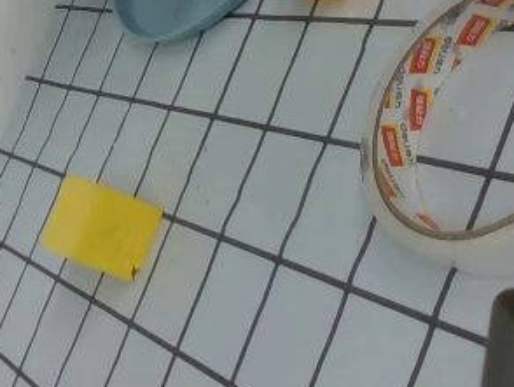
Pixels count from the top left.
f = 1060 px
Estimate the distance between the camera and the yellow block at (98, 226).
Estimated at 18.1 in.
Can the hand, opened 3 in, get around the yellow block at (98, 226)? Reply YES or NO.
YES
